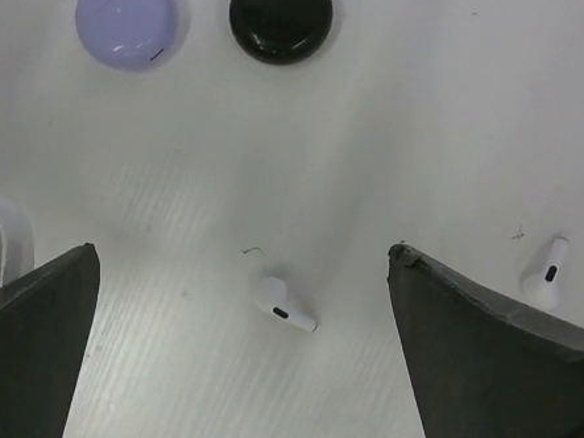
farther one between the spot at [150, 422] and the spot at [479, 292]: The spot at [150, 422]
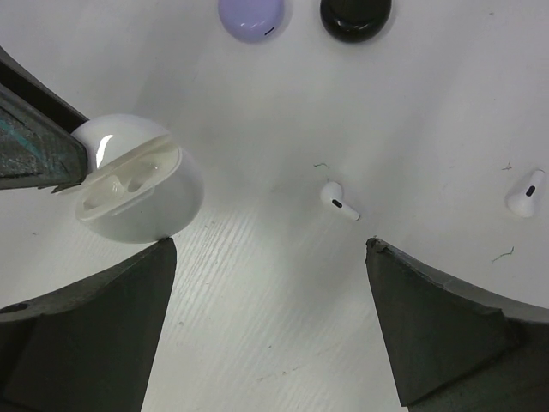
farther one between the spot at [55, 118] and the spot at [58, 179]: The spot at [55, 118]
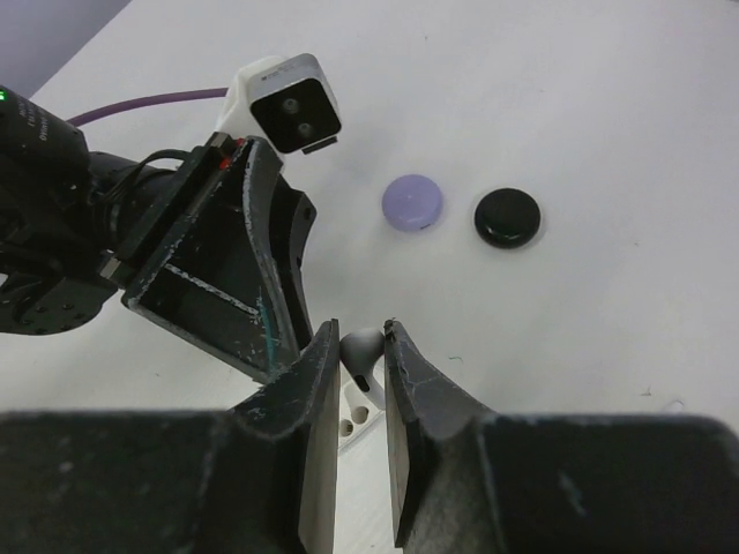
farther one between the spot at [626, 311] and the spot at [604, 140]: The spot at [604, 140]
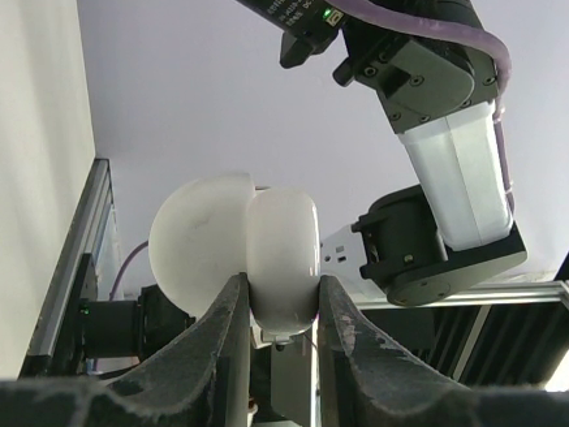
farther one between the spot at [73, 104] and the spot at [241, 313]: The spot at [73, 104]
